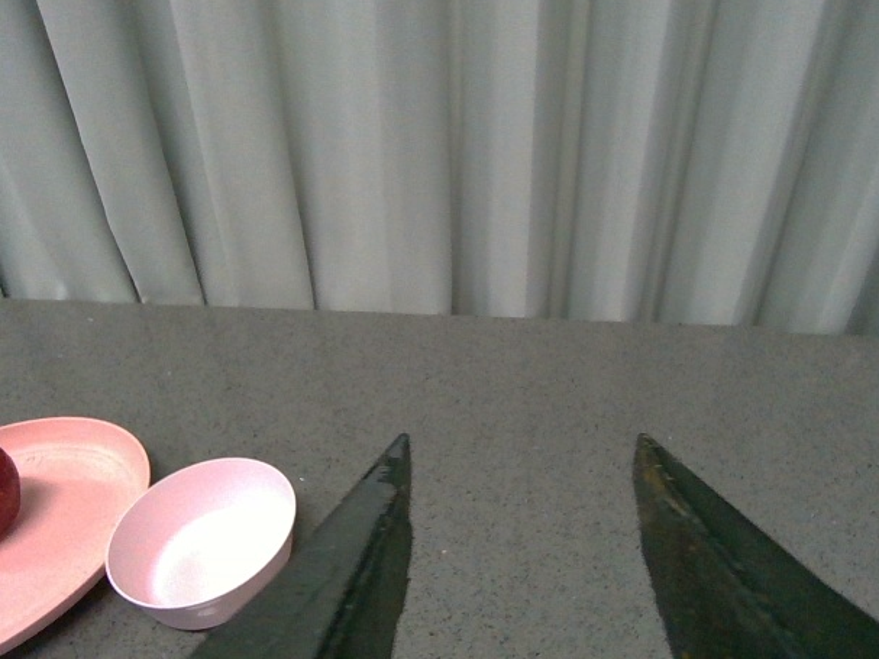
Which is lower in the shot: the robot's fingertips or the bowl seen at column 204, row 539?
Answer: In the shot, the bowl seen at column 204, row 539 appears lower than the robot's fingertips.
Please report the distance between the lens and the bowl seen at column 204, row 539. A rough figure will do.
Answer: In camera coordinates, the bowl has a depth of 424 mm.
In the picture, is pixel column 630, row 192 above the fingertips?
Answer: Yes.
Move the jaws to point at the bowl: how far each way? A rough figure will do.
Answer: Pointing the fingers straight at the bowl calls for a shift of 201 mm left and 285 mm down.
